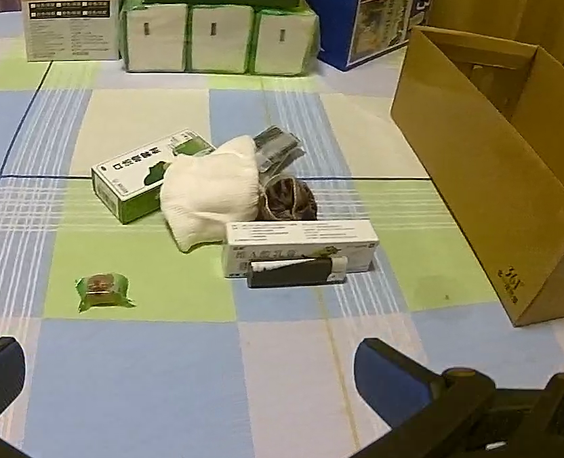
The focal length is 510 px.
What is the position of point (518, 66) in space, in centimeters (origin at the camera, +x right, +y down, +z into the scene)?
(33.4, -21.6, 62.1)

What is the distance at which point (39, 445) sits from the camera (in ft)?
0.897

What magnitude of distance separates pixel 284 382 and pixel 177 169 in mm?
204

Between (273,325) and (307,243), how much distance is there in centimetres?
7.0

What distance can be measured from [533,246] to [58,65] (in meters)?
0.605

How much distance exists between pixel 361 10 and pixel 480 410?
0.668 metres

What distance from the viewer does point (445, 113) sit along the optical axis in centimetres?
51.3

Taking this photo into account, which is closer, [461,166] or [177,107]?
[461,166]

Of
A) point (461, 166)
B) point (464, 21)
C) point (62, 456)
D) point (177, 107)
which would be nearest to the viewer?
point (62, 456)

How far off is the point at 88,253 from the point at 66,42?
1.185 ft

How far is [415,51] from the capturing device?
0.558 m

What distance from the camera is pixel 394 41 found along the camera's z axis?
2.590 ft

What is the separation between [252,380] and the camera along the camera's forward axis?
13.52 inches

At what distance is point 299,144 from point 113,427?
0.349 m

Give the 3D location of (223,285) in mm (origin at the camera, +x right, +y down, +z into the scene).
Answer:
(-46, 45, 403)

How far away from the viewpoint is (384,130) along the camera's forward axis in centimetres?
61.8

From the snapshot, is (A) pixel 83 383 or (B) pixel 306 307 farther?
(B) pixel 306 307

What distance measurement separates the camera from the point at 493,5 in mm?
918

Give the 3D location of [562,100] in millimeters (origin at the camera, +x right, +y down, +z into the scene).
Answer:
(378, -163, 582)

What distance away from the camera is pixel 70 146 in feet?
1.635

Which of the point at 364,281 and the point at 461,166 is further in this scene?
the point at 461,166

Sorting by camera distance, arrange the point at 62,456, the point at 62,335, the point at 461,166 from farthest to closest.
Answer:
the point at 461,166
the point at 62,335
the point at 62,456

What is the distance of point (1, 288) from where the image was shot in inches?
13.98
